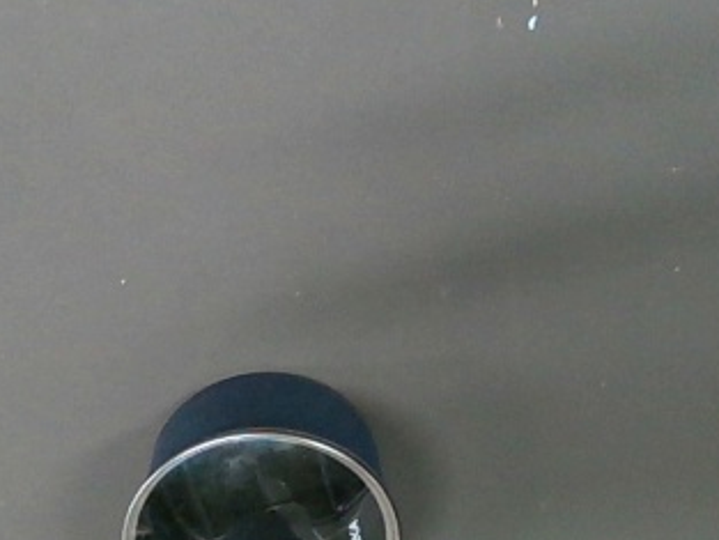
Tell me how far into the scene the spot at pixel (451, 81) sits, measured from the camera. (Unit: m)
0.525 m.
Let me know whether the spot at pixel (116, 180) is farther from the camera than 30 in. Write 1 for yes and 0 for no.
0
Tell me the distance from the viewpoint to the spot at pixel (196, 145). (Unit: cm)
52.4 cm.
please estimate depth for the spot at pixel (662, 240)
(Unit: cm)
57.2 cm.
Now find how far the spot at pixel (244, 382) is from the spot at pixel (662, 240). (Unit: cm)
27.7 cm.
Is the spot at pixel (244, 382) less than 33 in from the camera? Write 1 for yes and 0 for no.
1
